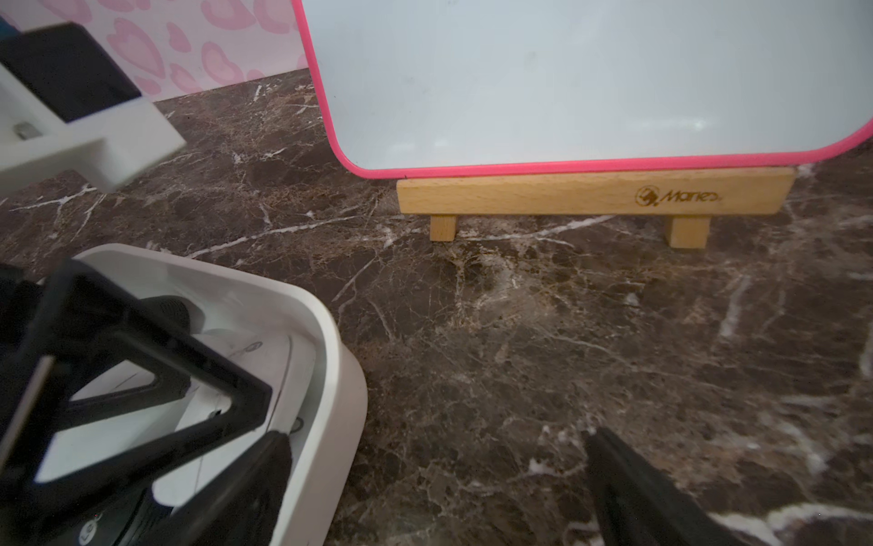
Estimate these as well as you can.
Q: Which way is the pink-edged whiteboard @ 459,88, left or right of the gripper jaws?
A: Right
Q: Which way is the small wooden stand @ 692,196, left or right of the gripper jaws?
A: Right
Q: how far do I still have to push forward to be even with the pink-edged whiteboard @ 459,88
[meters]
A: 0.130 m
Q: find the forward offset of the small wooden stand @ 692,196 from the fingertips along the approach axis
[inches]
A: 3.5 in
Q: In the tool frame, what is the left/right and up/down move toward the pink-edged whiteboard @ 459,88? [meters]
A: Right by 0.013 m and up by 0.098 m
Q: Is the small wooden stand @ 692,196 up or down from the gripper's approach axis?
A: Up
